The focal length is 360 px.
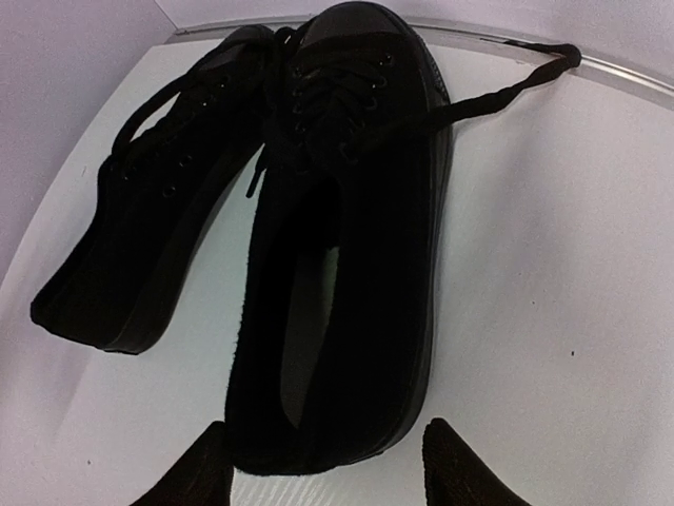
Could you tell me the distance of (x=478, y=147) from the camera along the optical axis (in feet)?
0.56

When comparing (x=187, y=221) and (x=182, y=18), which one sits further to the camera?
(x=182, y=18)

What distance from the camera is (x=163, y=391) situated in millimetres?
187

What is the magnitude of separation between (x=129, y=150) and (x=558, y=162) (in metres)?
0.23

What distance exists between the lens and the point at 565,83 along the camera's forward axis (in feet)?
0.54

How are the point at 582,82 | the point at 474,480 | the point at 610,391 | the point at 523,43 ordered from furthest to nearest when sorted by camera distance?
the point at 523,43
the point at 582,82
the point at 610,391
the point at 474,480

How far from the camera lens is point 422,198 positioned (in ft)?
0.45

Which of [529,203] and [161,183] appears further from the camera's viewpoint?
[161,183]

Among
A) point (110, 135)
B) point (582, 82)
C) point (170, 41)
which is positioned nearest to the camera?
point (582, 82)

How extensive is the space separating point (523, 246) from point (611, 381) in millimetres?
71

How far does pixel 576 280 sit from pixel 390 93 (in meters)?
0.12

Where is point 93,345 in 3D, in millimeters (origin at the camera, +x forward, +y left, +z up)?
(175, 136, -53)

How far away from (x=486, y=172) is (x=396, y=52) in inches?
3.03

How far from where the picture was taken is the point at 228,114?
0.21m

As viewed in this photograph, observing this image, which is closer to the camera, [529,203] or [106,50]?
[529,203]

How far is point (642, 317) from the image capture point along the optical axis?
112 millimetres

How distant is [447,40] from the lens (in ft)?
0.72

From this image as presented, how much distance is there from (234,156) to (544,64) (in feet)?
0.65

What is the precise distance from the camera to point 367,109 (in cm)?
15.2

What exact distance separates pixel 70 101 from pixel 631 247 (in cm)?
59.9

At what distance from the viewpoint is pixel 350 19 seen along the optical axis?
18.6cm

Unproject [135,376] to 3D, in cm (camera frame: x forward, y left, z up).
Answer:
(19.9, 12.3, -7.8)

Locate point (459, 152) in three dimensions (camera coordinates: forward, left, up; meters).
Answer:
(0.174, -0.067, 0.052)
